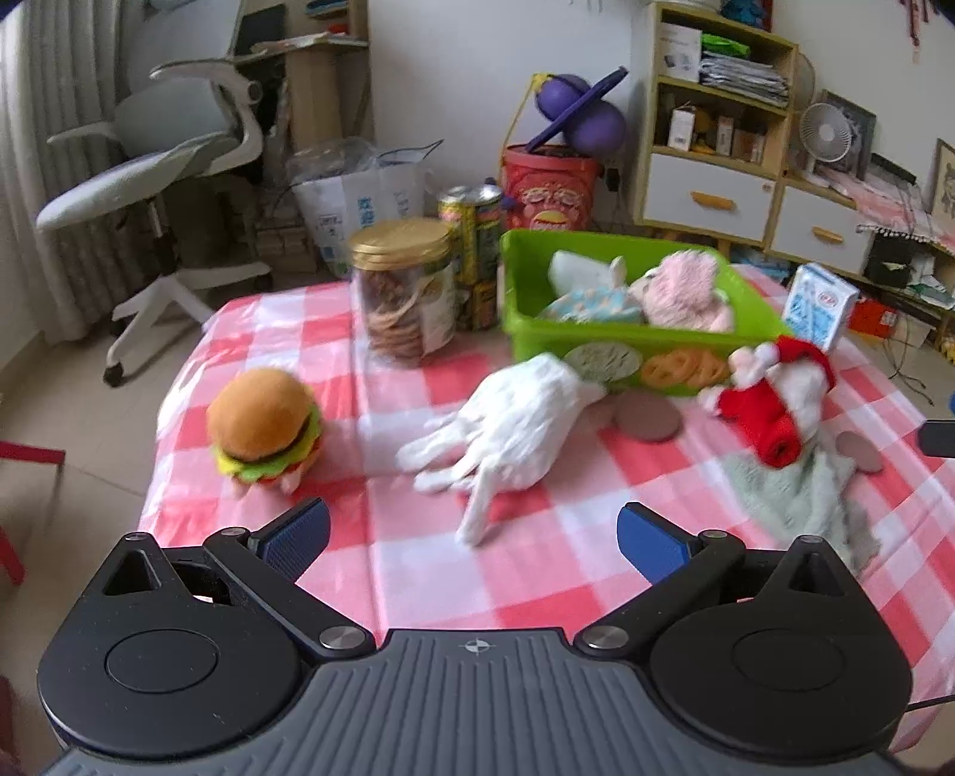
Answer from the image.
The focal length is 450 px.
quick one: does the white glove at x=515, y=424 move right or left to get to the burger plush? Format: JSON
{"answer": "left"}
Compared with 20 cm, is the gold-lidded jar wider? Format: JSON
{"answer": false}
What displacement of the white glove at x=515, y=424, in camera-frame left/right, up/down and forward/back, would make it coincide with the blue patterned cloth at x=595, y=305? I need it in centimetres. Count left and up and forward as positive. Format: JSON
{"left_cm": -7.2, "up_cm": 9.2, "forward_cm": 7.2}
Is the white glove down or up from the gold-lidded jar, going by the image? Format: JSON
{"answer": "down"}
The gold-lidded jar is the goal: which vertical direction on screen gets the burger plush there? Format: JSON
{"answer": "up"}
